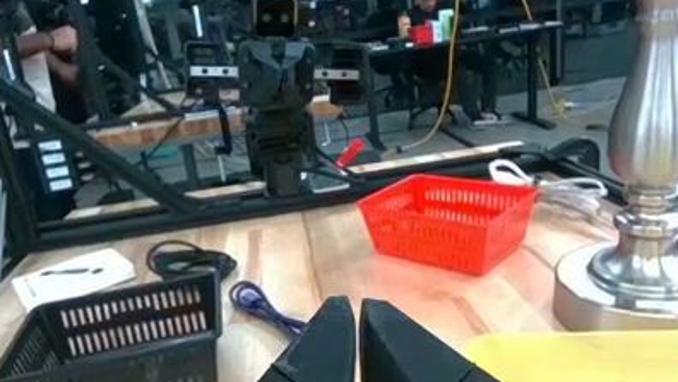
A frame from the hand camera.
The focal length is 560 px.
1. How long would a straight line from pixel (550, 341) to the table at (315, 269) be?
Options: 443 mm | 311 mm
311 mm
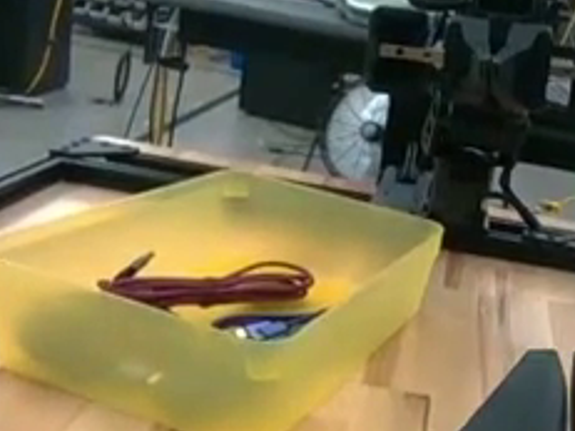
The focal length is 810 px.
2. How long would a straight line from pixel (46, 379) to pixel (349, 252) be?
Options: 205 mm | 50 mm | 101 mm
205 mm
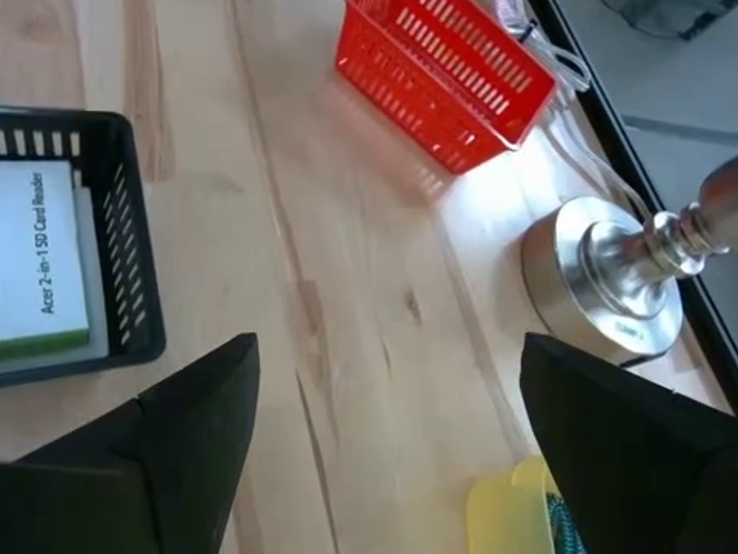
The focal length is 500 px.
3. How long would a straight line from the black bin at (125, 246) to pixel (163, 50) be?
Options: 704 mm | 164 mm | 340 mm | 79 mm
164 mm
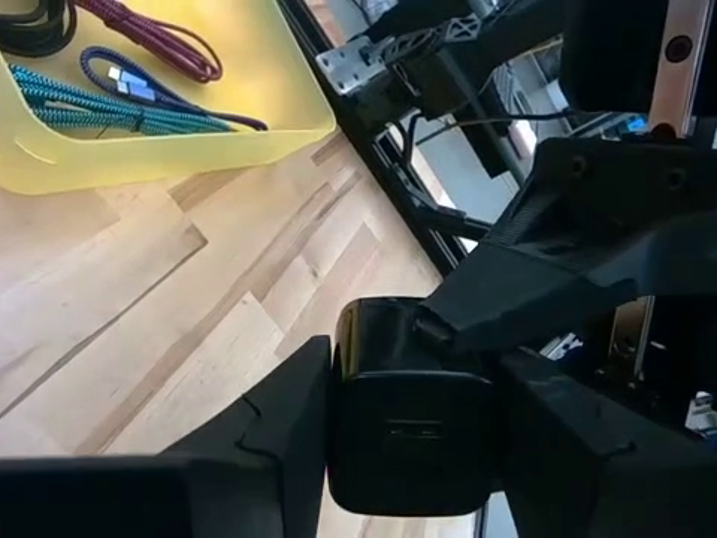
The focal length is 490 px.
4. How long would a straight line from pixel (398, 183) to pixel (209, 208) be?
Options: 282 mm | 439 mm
282 mm
